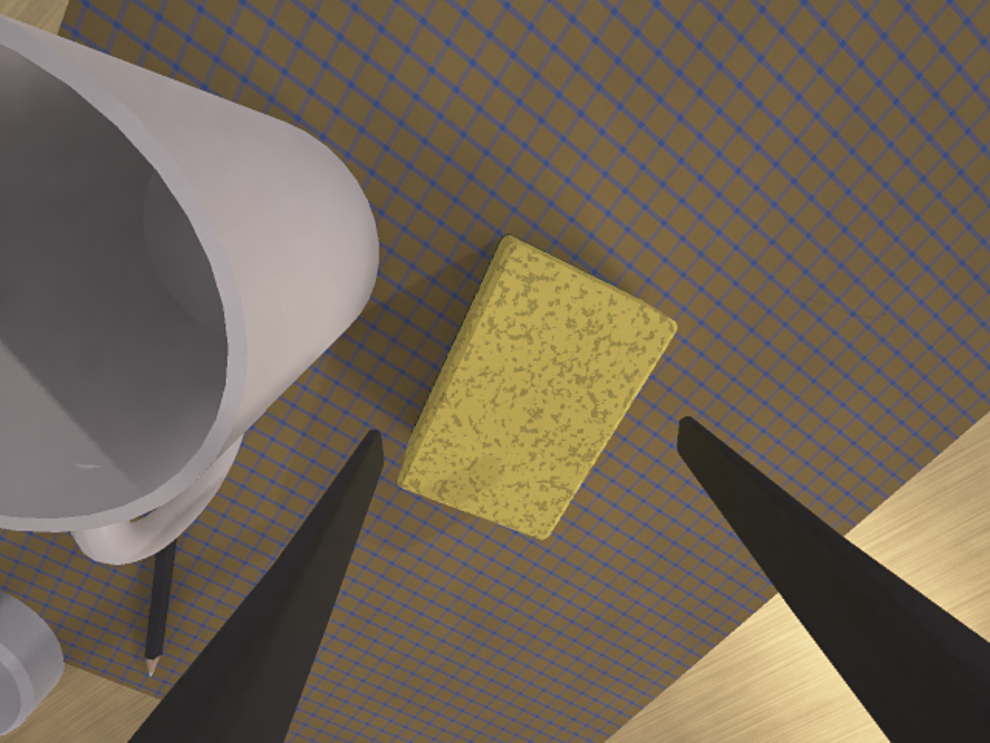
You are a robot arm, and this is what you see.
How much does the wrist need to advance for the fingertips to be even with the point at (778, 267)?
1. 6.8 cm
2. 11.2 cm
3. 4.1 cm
1
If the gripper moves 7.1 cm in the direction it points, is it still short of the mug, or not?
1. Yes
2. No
2
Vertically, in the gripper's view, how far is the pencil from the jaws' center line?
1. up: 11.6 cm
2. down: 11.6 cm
2
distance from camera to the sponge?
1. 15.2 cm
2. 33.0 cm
1
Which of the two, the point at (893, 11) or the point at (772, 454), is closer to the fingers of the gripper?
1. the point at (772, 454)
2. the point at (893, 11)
1
